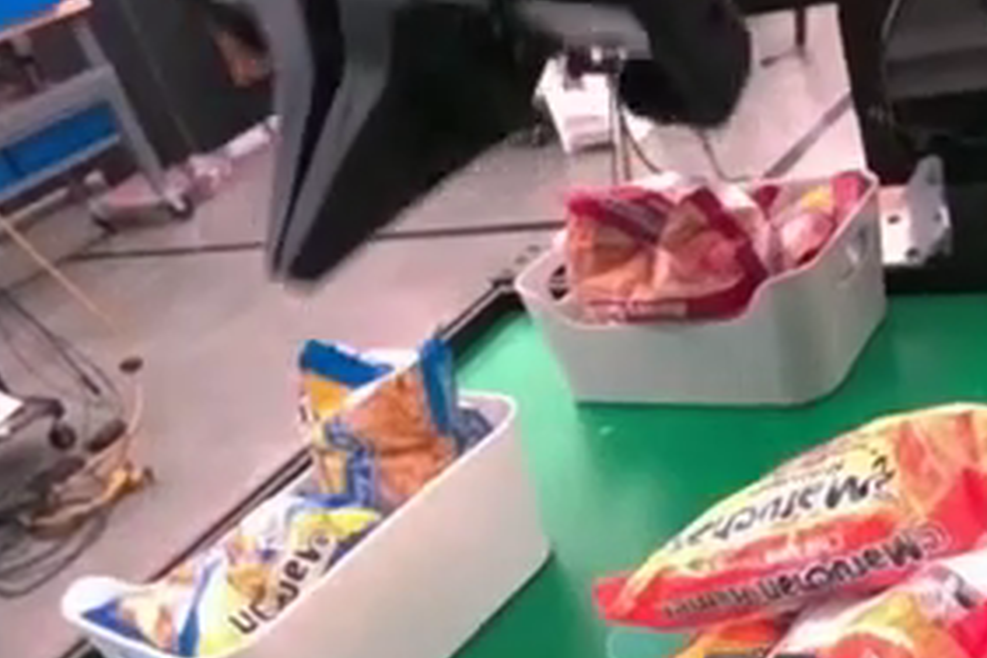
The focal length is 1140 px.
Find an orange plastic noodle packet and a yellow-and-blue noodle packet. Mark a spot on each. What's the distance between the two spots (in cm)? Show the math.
Orange plastic noodle packet: at (876, 505), depth ≈ 32.6 cm
Yellow-and-blue noodle packet: at (201, 610), depth ≈ 47.6 cm
Difference in the image plane ≈ 25.9 cm
Depth difference = 47.6 - 32.6 = 15.0 cm
Distance = √(difference in the image plane² + depth difference²) = √(25.9² + 15.0²) = 29.9 cm
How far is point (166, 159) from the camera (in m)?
5.31
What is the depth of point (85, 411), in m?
3.42
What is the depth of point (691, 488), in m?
0.59
